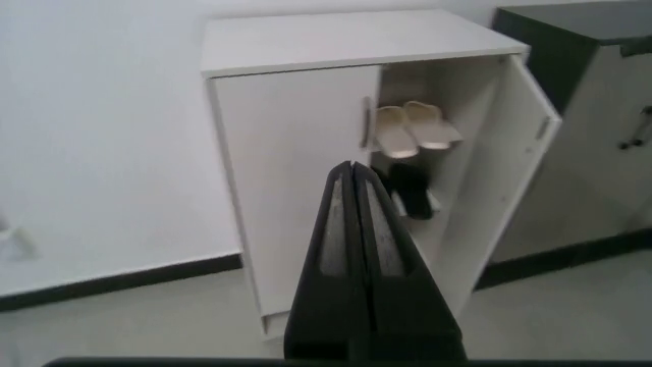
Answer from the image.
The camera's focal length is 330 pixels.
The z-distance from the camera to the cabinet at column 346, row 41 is 56.9 cm.
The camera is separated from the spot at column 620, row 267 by 129.1 cm.
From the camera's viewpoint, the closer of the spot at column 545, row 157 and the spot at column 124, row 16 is the spot at column 124, row 16.
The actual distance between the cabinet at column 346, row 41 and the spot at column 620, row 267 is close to 143.5 cm.
